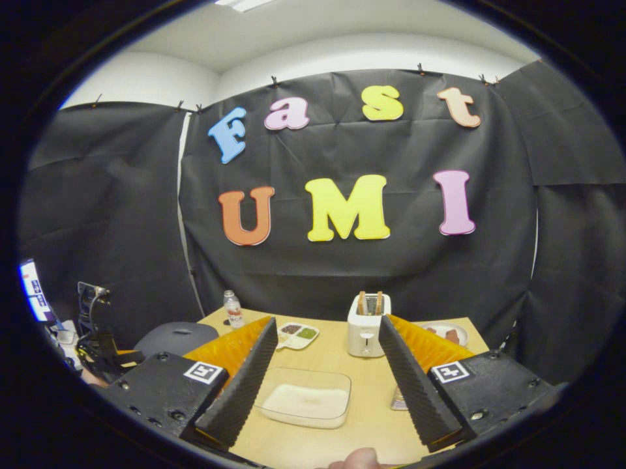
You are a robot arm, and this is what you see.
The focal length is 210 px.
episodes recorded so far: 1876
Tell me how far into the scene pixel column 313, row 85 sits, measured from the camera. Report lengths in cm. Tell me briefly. About 86.0 cm from the camera.
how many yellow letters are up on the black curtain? There are two yellow letters on the curtain.
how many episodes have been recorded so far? 1876 episodes have been recorded so far.
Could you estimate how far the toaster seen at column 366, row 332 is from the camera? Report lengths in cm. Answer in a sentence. I'd say 50.6 cm.
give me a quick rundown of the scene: A two-jaw gripper with orange and black fingers is over a light wooden table holding kitchen items, including a clear rectangular container, a divided dish and a small bottle. Black curtains hang behind the table with big colorful letters on them. A dark chair sits off to the left.
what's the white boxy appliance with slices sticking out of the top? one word Toaster
